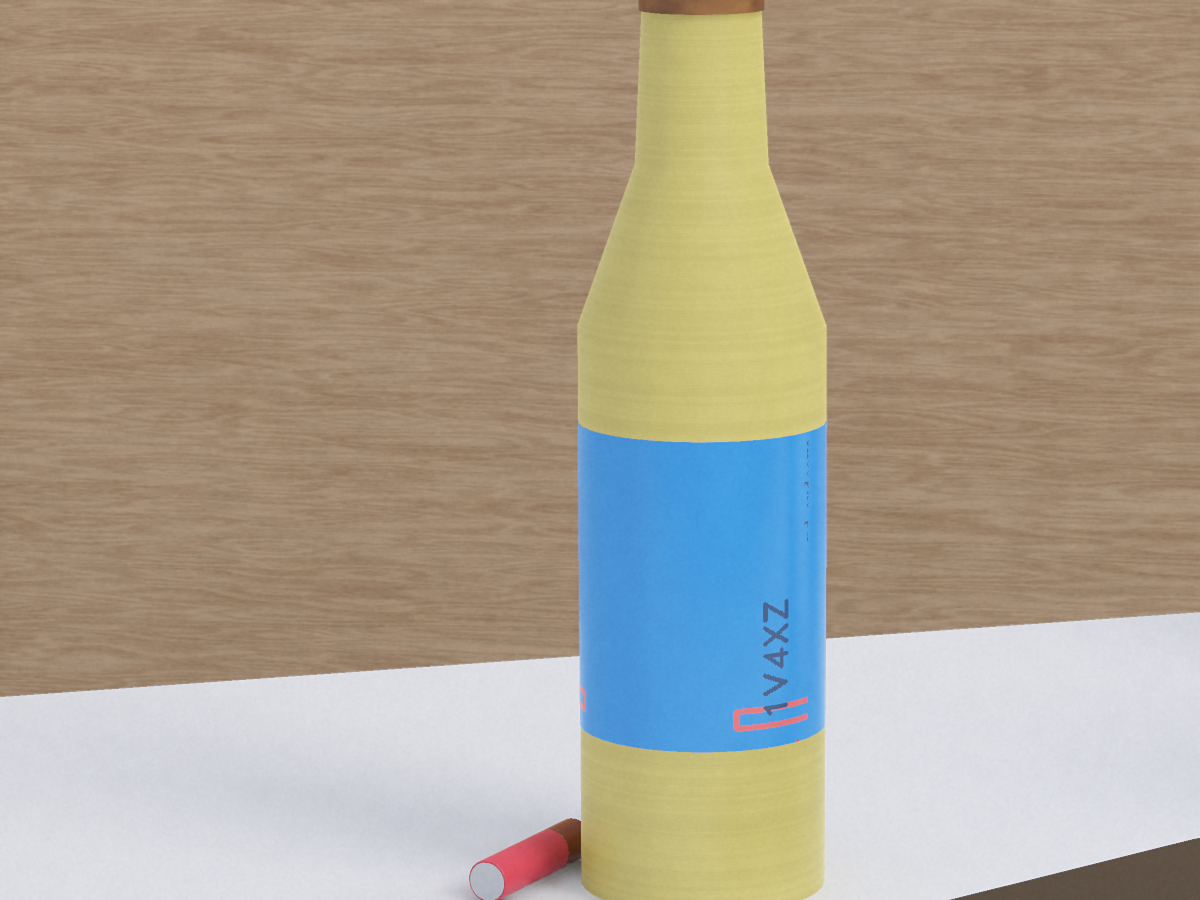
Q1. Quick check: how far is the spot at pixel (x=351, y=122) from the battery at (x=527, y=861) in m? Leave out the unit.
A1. 3.05

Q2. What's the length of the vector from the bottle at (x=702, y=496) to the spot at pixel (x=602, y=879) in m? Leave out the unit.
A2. 0.10

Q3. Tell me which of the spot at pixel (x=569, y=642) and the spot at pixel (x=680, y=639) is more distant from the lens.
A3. spot at pixel (x=569, y=642)

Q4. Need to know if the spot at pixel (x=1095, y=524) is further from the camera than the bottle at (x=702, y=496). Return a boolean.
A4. true

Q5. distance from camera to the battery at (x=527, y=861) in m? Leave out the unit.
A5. 1.07

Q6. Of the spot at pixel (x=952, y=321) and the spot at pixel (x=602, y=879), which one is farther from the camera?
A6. spot at pixel (x=952, y=321)

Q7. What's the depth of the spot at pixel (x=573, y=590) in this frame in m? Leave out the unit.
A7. 4.13

